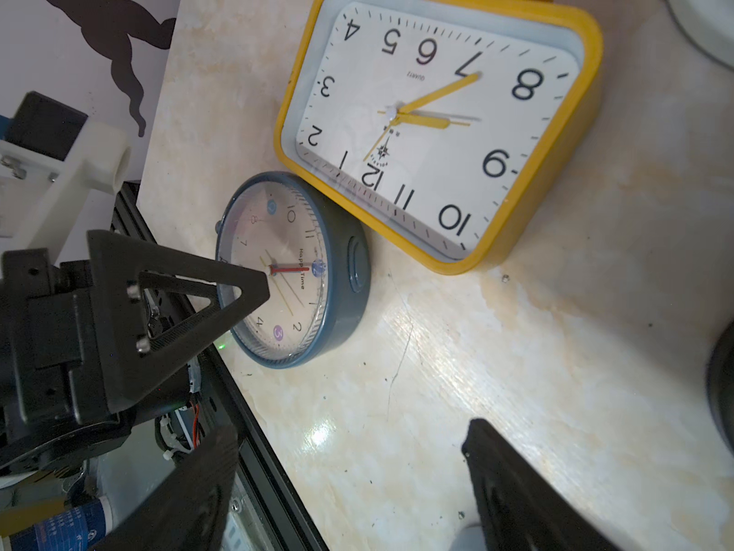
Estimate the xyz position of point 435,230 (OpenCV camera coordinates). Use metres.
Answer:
(0.031, -0.019, 0.143)

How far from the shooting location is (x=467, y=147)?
0.13 m

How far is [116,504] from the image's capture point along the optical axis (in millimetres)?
515

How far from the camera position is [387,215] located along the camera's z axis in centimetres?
15.7

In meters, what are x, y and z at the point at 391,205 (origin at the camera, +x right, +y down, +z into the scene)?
(0.012, -0.033, 0.155)

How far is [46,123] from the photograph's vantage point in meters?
0.15

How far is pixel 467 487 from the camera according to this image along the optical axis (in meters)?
0.18

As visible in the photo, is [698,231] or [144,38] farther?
[144,38]

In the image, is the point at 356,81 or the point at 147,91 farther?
the point at 147,91

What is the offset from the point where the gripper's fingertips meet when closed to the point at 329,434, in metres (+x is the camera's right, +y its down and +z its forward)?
(-0.024, 0.062, 0.135)

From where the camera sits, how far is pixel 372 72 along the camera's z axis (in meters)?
0.16

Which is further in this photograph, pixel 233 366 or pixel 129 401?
pixel 233 366

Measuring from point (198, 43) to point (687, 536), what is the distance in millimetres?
477

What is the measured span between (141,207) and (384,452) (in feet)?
1.42

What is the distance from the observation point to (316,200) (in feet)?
0.59

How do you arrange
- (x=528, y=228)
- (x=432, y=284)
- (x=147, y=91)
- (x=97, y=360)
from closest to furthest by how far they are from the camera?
(x=97, y=360) → (x=528, y=228) → (x=432, y=284) → (x=147, y=91)

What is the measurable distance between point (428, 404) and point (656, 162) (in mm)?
149

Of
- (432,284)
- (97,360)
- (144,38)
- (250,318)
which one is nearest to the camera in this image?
(97,360)

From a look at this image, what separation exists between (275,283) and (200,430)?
0.21m

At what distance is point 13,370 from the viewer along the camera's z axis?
4.99 inches

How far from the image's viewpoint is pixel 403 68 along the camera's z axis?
15.0cm

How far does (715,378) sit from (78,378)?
0.24 metres

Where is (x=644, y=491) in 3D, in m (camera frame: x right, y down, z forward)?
(0.112, 0.082, 0.135)

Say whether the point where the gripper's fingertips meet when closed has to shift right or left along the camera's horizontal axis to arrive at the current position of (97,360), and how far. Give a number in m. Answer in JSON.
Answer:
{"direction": "left", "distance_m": 0.103}

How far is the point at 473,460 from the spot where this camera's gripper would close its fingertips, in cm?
3.7

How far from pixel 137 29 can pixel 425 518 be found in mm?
566

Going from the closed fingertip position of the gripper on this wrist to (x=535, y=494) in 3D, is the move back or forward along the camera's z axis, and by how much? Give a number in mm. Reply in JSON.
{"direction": "back", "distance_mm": 28}
